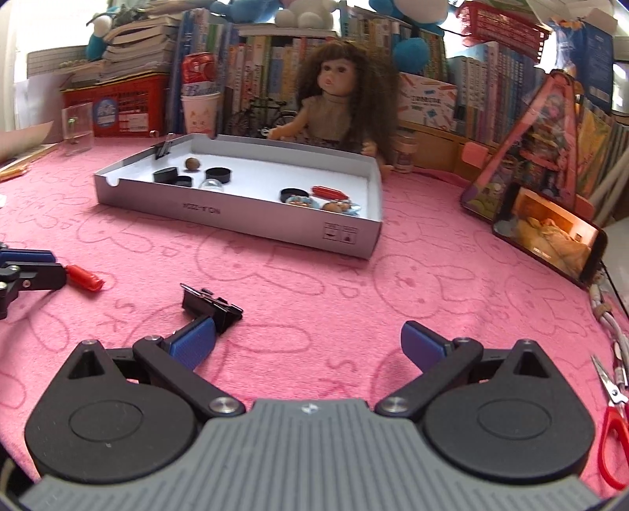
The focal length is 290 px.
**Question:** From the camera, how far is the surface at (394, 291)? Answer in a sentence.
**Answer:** The surface at (394, 291) is at a depth of 21.4 cm.

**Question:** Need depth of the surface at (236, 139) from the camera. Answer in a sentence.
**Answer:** The surface at (236, 139) lies at roughly 44.0 cm from the camera.

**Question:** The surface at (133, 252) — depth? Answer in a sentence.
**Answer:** The depth of the surface at (133, 252) is 20.7 cm.

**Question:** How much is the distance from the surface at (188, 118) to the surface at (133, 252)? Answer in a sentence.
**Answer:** A string stretched from the surface at (188, 118) to the surface at (133, 252) would measure 41.0 cm.

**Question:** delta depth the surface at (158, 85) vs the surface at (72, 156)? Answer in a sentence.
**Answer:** The distance from the camera to the surface at (158, 85) exceeds that to the surface at (72, 156) by 8.2 cm.

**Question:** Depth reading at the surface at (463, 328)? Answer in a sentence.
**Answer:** The distance from the camera to the surface at (463, 328) is 18.6 cm.

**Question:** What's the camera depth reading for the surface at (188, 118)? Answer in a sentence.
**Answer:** The range from the camera to the surface at (188, 118) is 50.5 cm.

